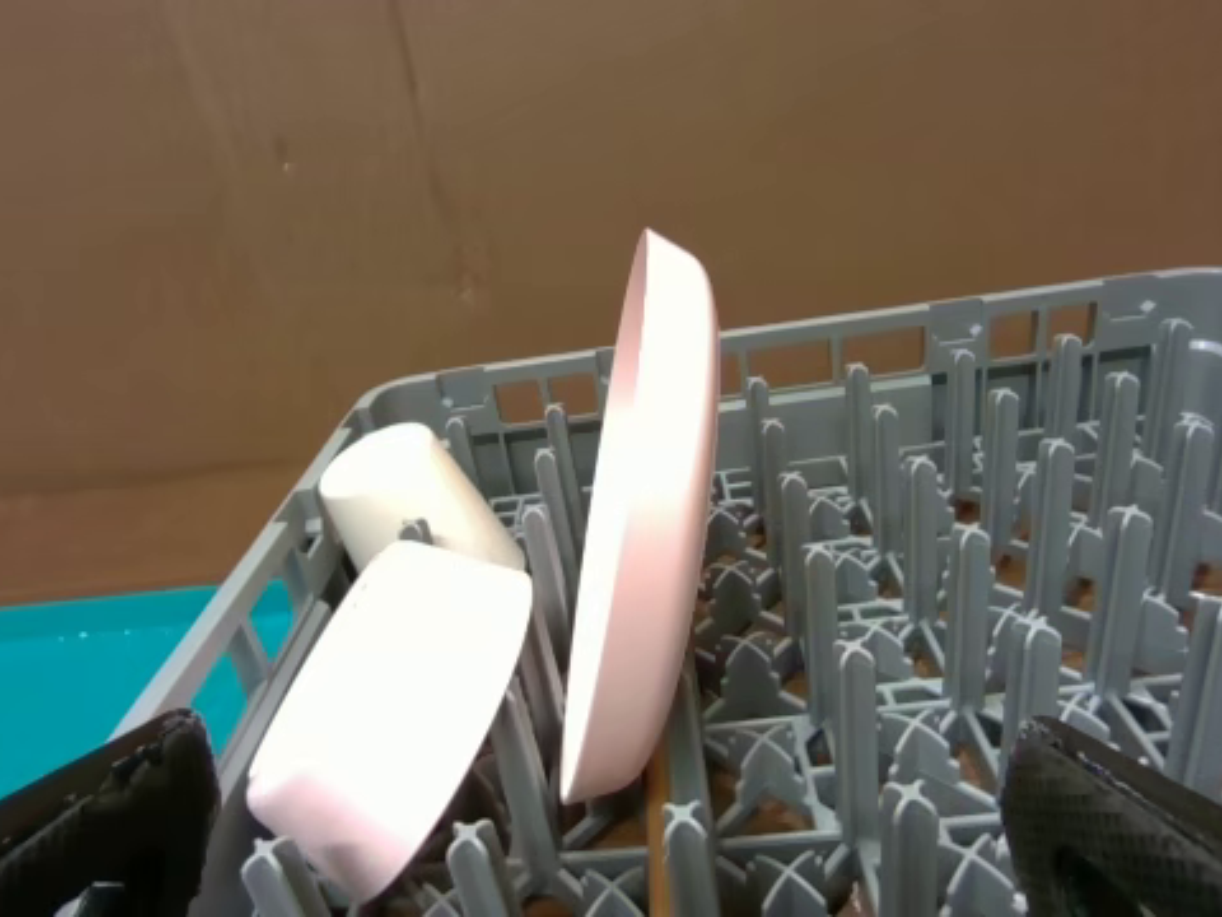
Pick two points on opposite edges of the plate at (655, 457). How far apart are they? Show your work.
True size: about 14.7 cm
Edge pixels: (608, 791), (685, 254)
Apparent size = sqrt((685 - 608)^2 + (791 - 254)^2) = 542 px
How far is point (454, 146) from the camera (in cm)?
54.6
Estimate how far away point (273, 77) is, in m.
0.533
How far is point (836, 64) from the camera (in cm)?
50.8
